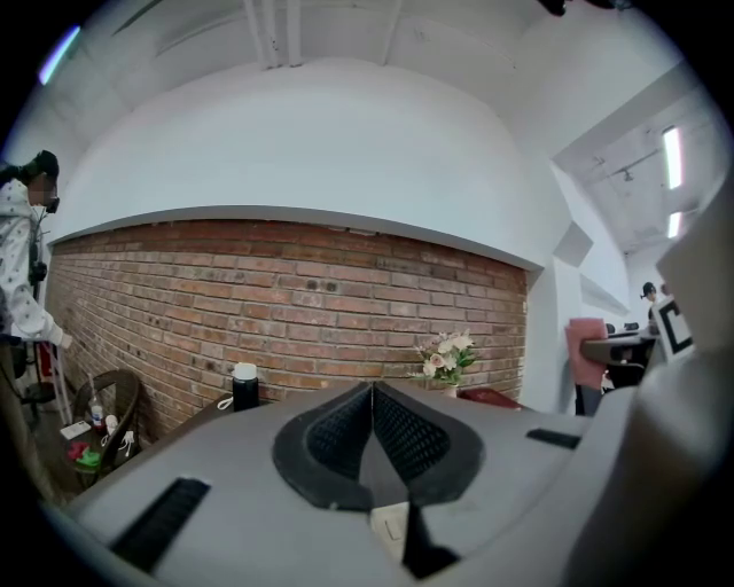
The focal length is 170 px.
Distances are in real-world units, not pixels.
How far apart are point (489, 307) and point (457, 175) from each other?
636 mm

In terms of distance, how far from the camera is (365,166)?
55.6 centimetres

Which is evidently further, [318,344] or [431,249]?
[431,249]

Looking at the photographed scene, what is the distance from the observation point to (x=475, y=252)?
70.2 cm

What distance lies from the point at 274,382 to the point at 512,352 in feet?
3.69

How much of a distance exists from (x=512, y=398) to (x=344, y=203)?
49.66 inches

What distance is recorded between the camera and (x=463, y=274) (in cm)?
73.5

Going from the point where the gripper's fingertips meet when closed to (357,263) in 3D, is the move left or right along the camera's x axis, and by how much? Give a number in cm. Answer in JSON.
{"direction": "left", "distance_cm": 5.5}

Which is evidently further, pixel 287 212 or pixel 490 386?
pixel 490 386

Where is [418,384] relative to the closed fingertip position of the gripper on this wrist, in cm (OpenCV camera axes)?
(18.6, 30.8, 52.5)

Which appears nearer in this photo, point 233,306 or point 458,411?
point 458,411

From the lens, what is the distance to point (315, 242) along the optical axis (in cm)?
63.3

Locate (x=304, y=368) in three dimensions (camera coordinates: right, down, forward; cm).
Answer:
(-23.4, 26.5, 57.2)

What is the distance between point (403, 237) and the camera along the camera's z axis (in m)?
0.70

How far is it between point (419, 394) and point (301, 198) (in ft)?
2.00

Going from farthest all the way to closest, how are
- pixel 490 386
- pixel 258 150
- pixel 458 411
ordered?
pixel 490 386 → pixel 258 150 → pixel 458 411

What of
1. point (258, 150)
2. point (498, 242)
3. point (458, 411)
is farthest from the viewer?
point (498, 242)

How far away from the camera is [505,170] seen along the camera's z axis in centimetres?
73.0

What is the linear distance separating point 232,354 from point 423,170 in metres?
1.04

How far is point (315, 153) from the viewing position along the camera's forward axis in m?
0.53

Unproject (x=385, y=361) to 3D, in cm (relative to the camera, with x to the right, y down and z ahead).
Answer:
(6.2, 25.3, 62.7)

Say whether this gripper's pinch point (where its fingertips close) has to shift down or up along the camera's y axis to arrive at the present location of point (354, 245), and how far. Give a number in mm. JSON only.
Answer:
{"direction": "up", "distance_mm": 246}

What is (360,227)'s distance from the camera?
2.011 ft

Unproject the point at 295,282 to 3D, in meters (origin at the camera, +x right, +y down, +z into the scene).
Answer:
(-0.273, -0.046, 0.603)

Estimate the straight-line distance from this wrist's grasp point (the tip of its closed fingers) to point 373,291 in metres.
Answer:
0.55

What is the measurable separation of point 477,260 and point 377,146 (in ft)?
2.27

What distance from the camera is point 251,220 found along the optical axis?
59.5 cm
